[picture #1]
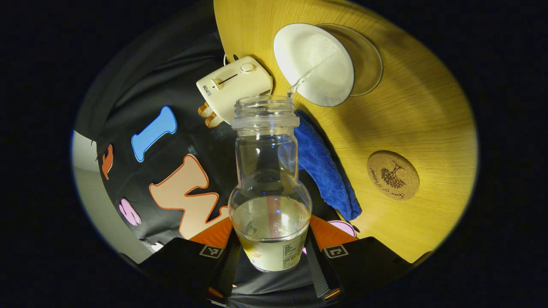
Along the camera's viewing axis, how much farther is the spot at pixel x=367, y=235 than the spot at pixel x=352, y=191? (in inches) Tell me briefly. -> About 3.1 inches further away.
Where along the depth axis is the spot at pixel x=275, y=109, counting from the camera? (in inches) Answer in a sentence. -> Its depth is about 3.0 inches.
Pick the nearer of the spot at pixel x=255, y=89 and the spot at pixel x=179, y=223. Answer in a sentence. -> The spot at pixel x=255, y=89 is nearer the lens.
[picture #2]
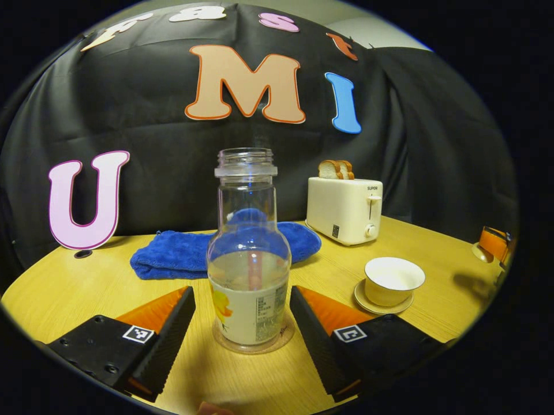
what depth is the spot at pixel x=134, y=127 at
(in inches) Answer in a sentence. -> It's about 12.2 inches away.
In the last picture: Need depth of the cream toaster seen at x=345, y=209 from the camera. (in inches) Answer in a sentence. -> It's 14.4 inches away.
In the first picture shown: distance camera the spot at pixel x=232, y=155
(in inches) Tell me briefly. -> Close to 19.2 inches.
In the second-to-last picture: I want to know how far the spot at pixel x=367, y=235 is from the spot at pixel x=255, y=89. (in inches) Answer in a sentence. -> I'd say 25.9 inches.
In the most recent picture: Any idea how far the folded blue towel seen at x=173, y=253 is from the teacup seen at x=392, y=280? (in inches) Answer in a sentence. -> That's roughly 12.4 inches.
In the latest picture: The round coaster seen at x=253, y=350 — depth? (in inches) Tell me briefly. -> Maybe 4.4 inches.
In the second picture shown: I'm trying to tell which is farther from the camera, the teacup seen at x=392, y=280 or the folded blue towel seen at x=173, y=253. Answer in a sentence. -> The folded blue towel lies farther out.
